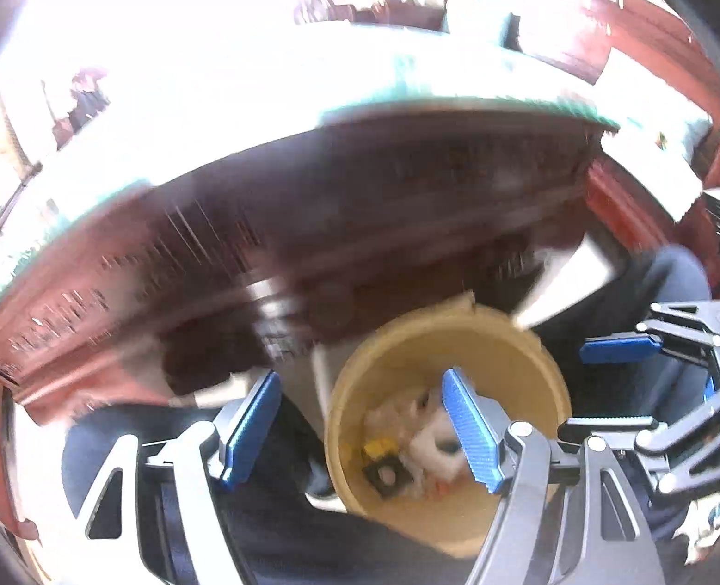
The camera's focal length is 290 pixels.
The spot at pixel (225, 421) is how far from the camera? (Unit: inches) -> 3.0
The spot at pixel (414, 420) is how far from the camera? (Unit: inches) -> 17.7
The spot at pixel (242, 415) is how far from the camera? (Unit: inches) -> 3.2
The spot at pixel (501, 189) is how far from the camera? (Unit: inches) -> 9.9
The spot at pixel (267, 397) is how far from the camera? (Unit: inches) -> 3.9
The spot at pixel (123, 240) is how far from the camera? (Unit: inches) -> 5.6
